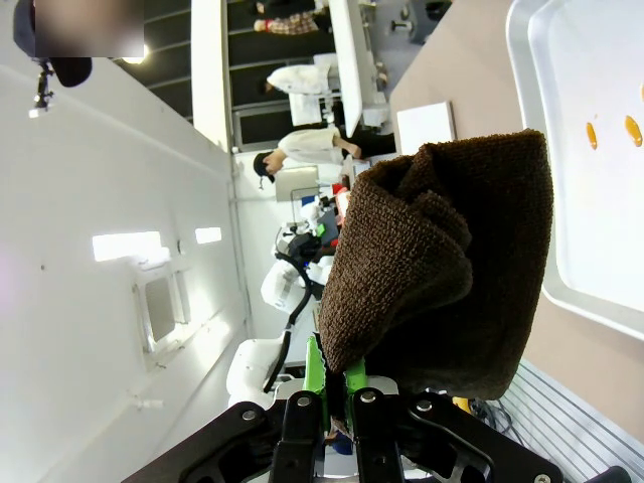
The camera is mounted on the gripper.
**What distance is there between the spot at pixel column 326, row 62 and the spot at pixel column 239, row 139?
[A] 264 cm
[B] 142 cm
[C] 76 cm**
[A] 264 cm

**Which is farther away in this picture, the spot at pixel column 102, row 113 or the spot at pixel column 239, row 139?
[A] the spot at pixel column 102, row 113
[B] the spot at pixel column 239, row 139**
[B] the spot at pixel column 239, row 139

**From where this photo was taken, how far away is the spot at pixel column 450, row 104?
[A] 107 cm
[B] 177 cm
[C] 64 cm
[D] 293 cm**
[C] 64 cm

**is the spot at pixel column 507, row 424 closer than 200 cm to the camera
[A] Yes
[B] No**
[A] Yes

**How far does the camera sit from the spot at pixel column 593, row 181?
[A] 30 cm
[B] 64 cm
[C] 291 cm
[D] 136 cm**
[A] 30 cm

